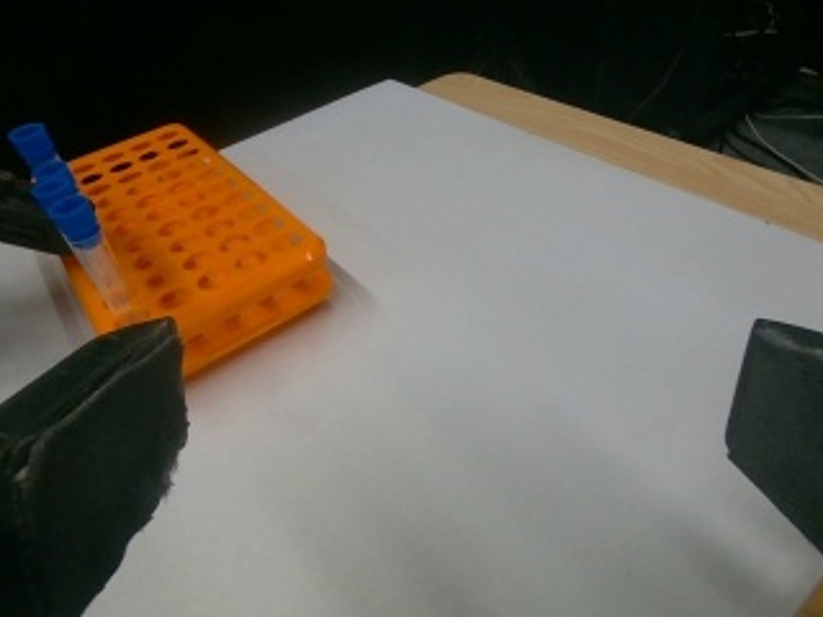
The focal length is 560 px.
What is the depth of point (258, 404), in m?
0.29
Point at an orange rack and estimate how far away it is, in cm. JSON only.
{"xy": [219, 255], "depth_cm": 31.2}
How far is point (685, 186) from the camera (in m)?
0.43
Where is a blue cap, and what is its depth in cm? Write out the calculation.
Location: (70, 212)
Edge pixels: (61, 198), (95, 243)
Size in the image = √((95 − 61)² + (243 − 198)²) = 56 px
Actual size ≈ 2.4 cm
Distance = focal length × actual size / size in the image = 560 × 2.4 / 56 = 24.0 cm
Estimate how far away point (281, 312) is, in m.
0.32
